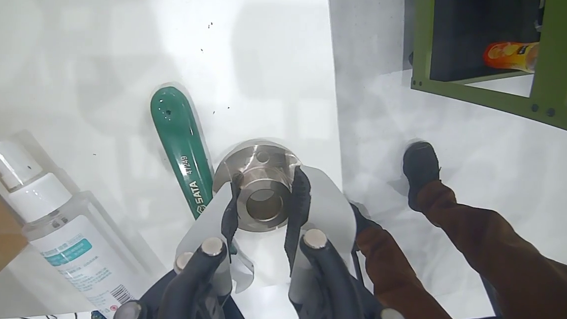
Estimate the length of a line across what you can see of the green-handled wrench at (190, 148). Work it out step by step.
Real size ≈ 2.1 cm
Edges: (168, 157), (203, 143)
Apparent size = √((203 − 168)² + (157 − 143)²) = 38 px
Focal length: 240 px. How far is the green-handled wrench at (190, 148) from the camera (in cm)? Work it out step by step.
Distance = focal length × real size / apparent size = 240 × 2.1 / 38 = 13.3 cm
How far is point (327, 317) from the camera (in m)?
0.067
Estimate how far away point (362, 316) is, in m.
0.067
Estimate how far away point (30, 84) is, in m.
0.121
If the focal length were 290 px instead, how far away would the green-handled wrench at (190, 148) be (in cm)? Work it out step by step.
Distance = focal length × real size / apparent size = 290 × 2.1 / 38 = 16.0 cm
